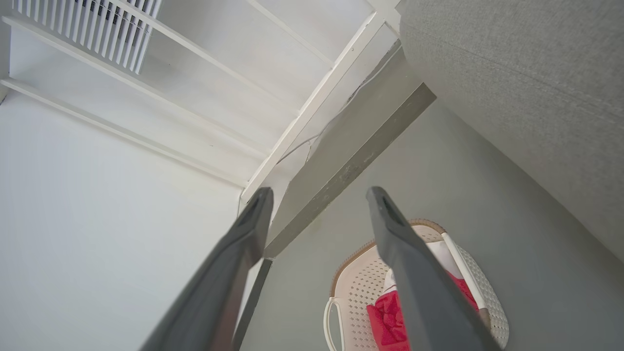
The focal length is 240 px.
camera-to-pixel (274, 114) distance: 1.034 m
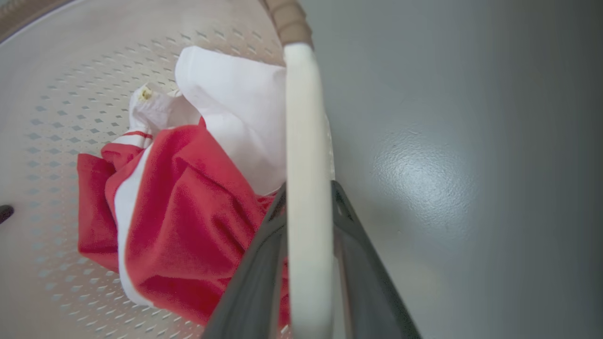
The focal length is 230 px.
camera-to-pixel (376, 139) distance: 0.194 m
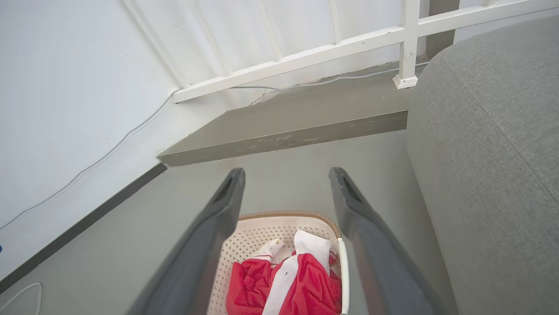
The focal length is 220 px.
camera-to-pixel (81, 47) distance: 0.630 m
